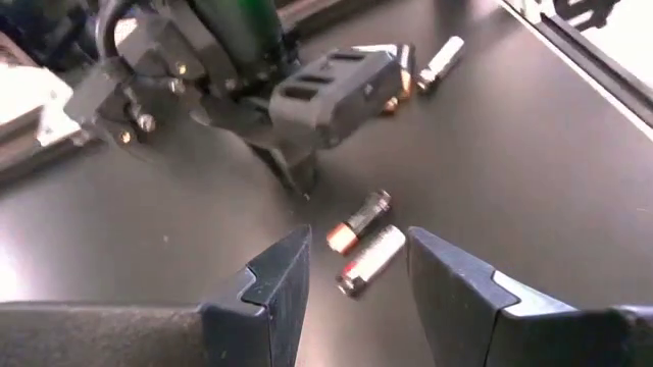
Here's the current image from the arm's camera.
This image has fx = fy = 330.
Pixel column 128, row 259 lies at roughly 262 mm from the camera.
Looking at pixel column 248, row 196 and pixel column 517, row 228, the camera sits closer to pixel column 517, row 228.
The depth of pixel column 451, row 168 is 230 mm.
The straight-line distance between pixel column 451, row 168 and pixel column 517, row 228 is 57 mm.
